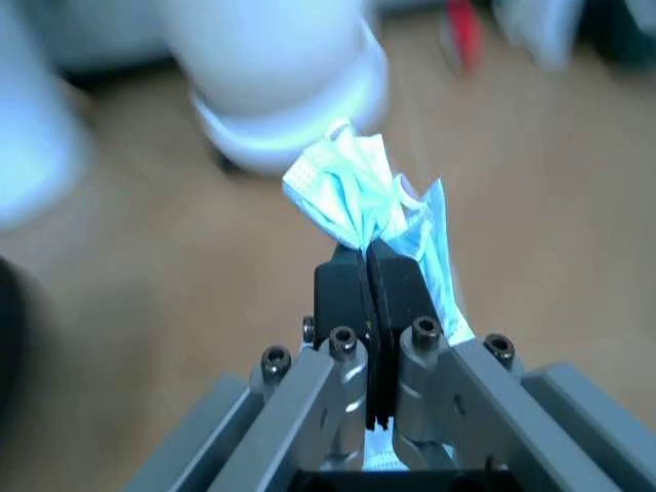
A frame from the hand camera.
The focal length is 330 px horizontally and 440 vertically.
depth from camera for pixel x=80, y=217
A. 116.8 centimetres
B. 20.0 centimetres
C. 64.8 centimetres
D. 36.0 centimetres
C
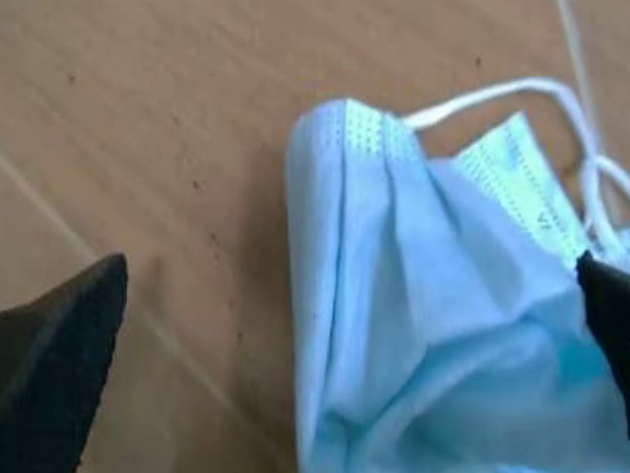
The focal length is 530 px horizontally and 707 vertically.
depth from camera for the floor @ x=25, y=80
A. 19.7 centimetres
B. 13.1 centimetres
A
